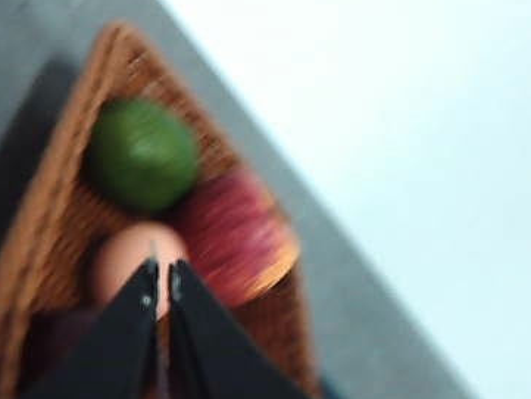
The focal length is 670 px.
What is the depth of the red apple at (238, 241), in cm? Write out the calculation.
Real size ≈ 7.0 cm
Endpoints: (200, 183), (269, 287)
Size in the image = √((269 - 200)² + (287 - 183)²) = 125 px
Distance = focal length · real size / size in the image = 670 · 7.0 / 125 = 37.5 cm
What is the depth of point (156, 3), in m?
0.71
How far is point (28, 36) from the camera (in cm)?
42.8
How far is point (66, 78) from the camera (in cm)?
44.0
